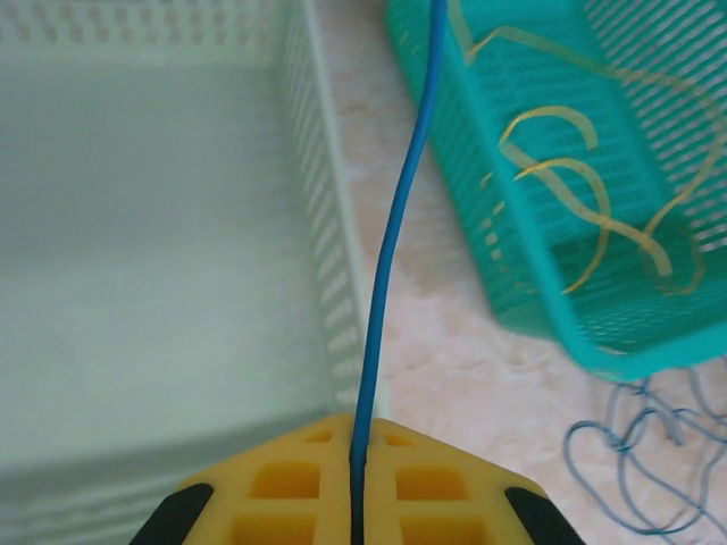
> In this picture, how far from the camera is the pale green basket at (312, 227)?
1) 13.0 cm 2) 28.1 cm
2) 28.1 cm
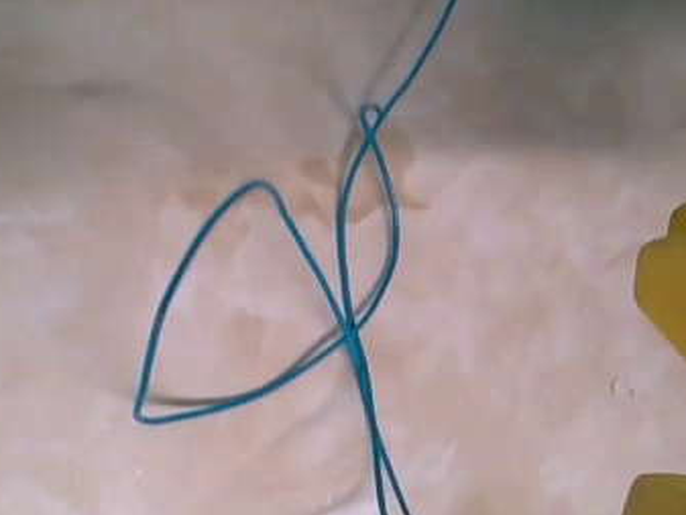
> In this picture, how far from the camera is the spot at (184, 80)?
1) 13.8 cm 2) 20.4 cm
2) 20.4 cm
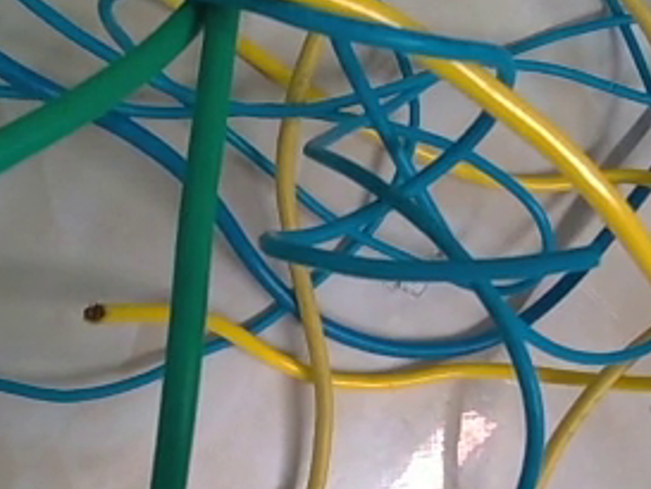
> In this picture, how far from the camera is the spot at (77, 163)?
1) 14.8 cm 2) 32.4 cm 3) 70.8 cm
1) 14.8 cm
